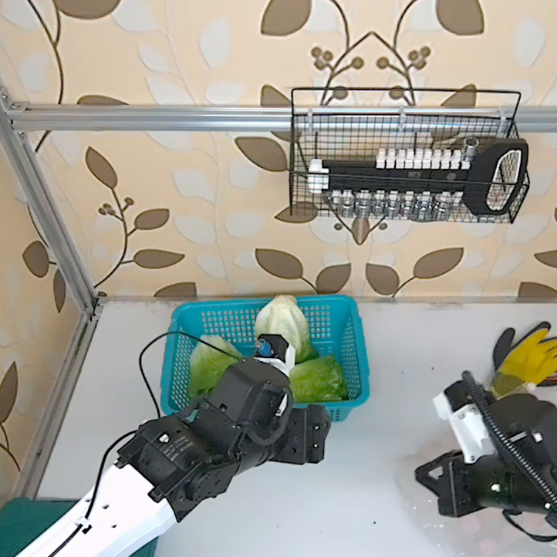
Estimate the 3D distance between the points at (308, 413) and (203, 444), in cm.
16.0
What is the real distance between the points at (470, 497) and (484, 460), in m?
0.045
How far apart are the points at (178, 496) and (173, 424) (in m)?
0.077
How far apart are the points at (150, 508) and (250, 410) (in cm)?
12.7
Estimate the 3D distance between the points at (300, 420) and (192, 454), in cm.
17.1
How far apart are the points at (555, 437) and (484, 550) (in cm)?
33.4
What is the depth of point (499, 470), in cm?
60.2
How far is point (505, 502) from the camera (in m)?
0.597
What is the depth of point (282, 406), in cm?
65.6
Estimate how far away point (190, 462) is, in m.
0.488
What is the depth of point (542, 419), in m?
0.525
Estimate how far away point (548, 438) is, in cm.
52.4
